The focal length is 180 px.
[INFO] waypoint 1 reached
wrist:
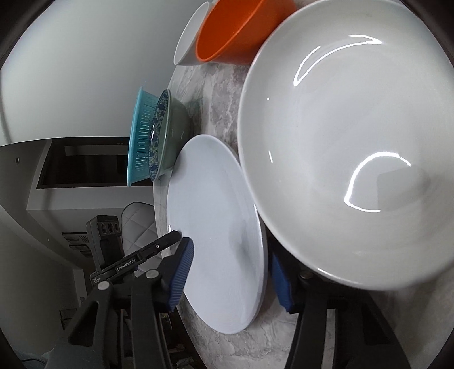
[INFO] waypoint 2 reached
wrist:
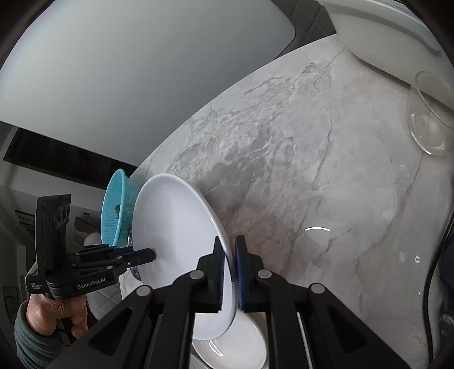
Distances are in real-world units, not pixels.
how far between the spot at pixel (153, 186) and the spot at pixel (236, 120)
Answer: Approximately 0.21 m.
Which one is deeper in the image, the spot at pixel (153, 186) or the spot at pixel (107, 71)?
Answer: The spot at pixel (107, 71) is more distant.
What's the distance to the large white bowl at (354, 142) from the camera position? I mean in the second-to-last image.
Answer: Around 0.07 m.
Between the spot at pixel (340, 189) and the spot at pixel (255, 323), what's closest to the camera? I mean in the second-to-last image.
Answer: Looks like the spot at pixel (340, 189).
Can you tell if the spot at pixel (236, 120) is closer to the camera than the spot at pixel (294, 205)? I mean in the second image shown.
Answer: No
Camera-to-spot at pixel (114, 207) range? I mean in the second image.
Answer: Around 0.53 m.
